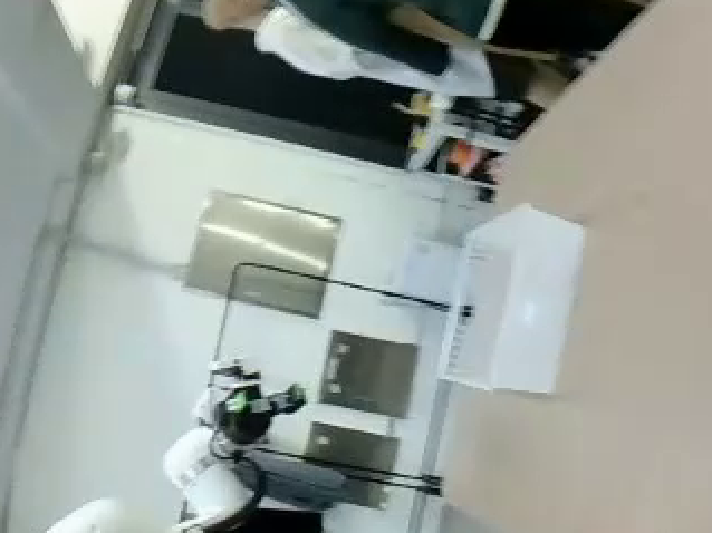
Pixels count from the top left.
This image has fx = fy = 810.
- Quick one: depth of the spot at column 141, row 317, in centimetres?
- approximately 429.4cm
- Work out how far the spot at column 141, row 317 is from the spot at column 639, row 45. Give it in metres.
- approximately 3.788m
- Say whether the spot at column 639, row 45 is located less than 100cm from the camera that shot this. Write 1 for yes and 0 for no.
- 1
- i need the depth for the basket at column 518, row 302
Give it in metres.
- approximately 0.849m
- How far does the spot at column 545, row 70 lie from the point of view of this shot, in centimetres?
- approximately 269.7cm
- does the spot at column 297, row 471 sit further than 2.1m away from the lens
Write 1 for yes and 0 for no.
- 1
